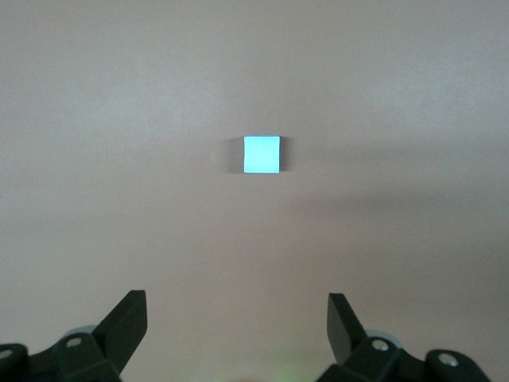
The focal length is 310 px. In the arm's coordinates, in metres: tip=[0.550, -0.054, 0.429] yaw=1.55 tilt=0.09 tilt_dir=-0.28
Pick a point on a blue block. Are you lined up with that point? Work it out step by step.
Blue block: at (260, 149)
Going straight down, the gripper lands at: (256, 187)
Gap right in the picture ≈ 0.008 m
Gap up in the picture ≈ 0.073 m
Picture right, in the arm's axes = (cos(yaw), sin(yaw)) = (cos(1.55), sin(1.55)) = (0.021, 1.000)
Picture up, in the arm's axes = (-sin(yaw), cos(yaw)) = (-1.000, 0.021)
Move = gap right * picture right + gap up * picture up = 0.008 * (0.021, 1.000) + 0.073 * (-1.000, 0.021) = (-0.073, 0.010) m
New position = tip + move = (0.550, -0.054) + (-0.073, 0.010) = (0.477, -0.044) m
Length of the move = sqrt((-0.073)^2 + 0.010^2) = 0.074 m
Lined up (within 0.02 m)? 0.074 >= 0.02, so no
